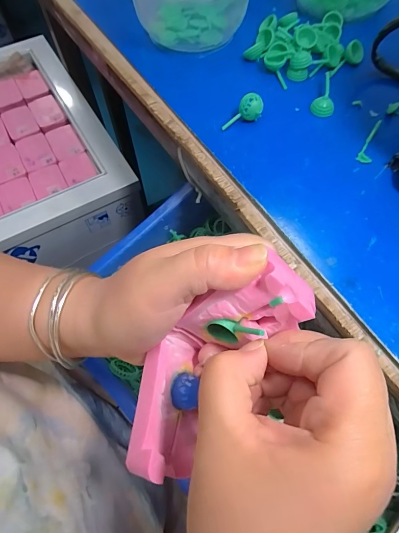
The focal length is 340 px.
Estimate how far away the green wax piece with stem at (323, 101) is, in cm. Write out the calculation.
Edge pixels: (329, 72), (310, 112)
Real span ≈ 3.9 cm
Span in pixels = sqrt((329 - 310)^2 + (112 - 72)^2) = 44 px
Depth = focal length * real span / span in pixels = 340 * 3.9 / 44 = 30.1 cm
